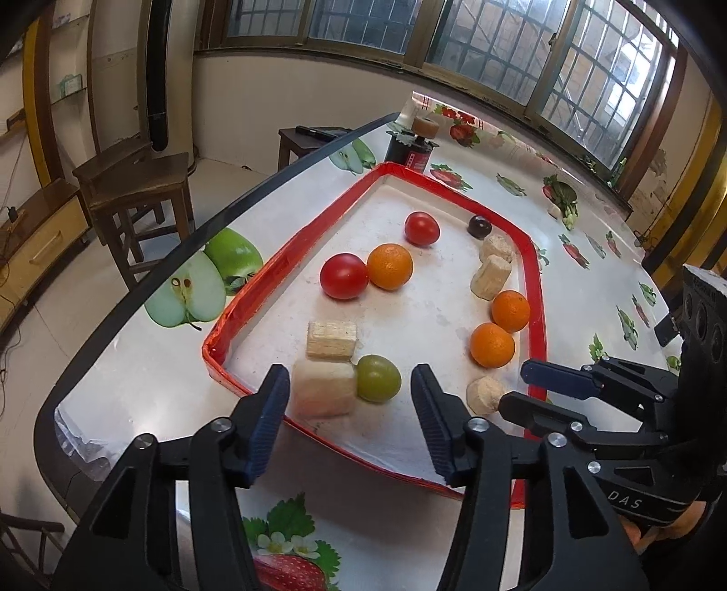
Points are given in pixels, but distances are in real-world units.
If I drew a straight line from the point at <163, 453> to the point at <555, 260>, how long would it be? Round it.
47 centimetres
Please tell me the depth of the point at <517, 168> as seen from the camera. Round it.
53 centimetres
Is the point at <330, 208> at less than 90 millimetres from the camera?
no
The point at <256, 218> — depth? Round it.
21 centimetres
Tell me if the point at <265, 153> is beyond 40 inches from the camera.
yes
